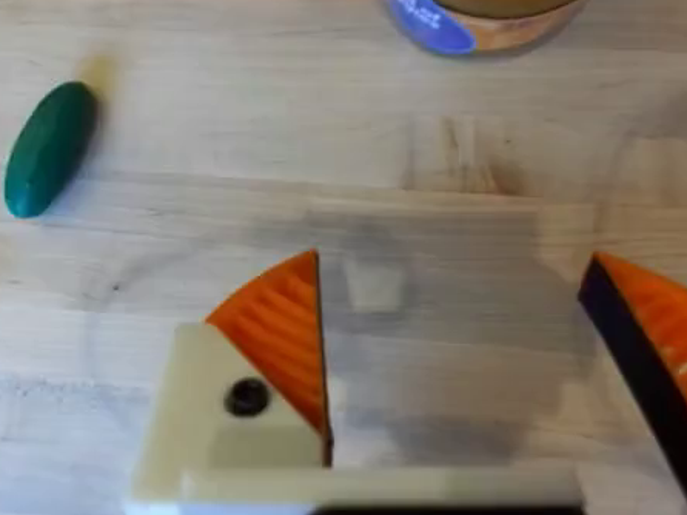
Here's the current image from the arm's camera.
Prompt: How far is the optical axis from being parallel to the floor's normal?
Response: Roughly 10°.

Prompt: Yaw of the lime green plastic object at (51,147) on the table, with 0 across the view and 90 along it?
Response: Roughly 67°.

